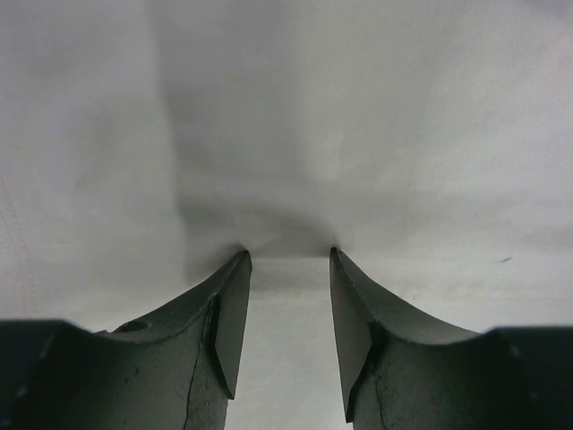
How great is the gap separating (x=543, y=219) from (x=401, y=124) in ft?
0.322

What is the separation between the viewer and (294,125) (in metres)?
0.128

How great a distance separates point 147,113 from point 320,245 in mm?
88

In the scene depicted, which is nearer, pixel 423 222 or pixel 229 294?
pixel 229 294

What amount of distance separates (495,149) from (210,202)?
0.397 ft

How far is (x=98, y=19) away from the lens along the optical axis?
10.2cm

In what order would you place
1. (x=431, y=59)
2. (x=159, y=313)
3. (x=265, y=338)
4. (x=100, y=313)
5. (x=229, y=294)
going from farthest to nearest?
(x=265, y=338)
(x=100, y=313)
(x=431, y=59)
(x=229, y=294)
(x=159, y=313)

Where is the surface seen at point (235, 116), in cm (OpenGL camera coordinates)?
(-2.0, 3.5, -12.3)

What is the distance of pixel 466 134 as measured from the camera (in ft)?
0.465

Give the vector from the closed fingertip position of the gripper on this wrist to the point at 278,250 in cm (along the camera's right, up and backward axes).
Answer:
(-0.4, 0.4, -0.7)

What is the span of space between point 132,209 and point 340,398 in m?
0.174

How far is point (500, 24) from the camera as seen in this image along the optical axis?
0.400ft

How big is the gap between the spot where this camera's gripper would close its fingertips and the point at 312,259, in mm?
16

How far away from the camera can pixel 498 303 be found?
0.658 ft

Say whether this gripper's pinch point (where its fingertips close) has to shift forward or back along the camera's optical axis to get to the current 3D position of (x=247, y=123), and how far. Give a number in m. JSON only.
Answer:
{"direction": "back", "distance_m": 0.024}

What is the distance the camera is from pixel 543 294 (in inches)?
7.99

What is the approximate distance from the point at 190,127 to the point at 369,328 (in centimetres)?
8.9

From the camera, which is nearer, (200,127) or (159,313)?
(159,313)

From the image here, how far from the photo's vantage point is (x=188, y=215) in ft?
0.458

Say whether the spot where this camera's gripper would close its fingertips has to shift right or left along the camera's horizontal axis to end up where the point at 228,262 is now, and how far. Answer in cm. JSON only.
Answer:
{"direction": "left", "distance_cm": 2.1}

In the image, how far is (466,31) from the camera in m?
0.121

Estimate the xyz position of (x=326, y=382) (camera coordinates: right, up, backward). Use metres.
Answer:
(0.021, -0.101, -0.212)

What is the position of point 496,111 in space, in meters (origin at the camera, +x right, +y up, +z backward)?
(0.082, 0.042, -0.139)

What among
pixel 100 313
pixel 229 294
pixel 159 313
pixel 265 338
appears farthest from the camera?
pixel 265 338

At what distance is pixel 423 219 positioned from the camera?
0.526 ft

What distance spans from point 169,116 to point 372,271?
11.3 centimetres

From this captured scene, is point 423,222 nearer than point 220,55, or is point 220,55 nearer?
point 220,55
